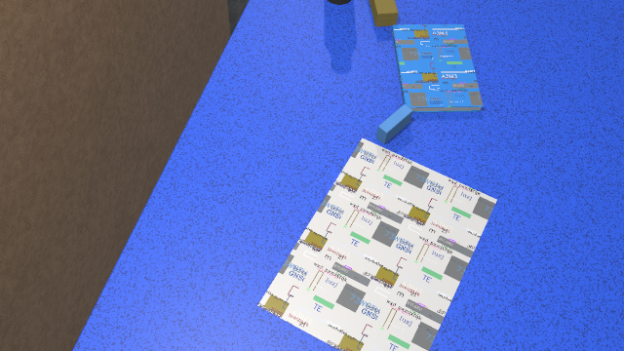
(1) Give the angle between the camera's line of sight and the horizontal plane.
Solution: approximately 57 degrees
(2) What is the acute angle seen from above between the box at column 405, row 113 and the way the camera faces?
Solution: approximately 40 degrees
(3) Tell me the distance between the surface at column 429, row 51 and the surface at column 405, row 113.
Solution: approximately 15.0 cm
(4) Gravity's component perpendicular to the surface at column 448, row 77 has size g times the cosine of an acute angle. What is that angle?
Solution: approximately 0 degrees
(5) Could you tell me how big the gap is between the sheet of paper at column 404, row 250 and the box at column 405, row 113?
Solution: approximately 0.5 cm
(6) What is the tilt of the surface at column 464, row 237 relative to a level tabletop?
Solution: approximately 0 degrees
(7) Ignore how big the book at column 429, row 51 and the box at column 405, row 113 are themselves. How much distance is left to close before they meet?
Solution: approximately 0.8 cm
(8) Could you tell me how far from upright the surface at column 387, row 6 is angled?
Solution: approximately 90 degrees
